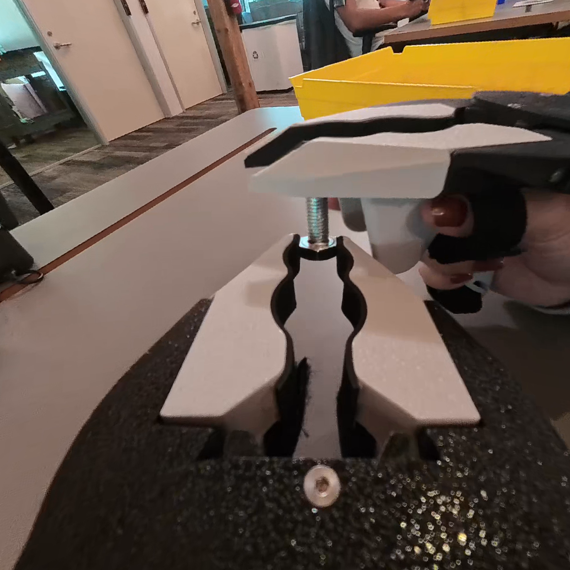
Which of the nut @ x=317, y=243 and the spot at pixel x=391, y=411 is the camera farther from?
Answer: the nut @ x=317, y=243
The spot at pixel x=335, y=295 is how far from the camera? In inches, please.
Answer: 9.5 in
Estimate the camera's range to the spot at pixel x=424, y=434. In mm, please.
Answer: 61 mm
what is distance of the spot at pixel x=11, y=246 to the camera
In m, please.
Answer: 0.360 m
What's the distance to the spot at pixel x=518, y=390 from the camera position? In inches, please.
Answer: 2.6 in
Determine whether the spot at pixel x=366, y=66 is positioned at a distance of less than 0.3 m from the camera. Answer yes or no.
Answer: no
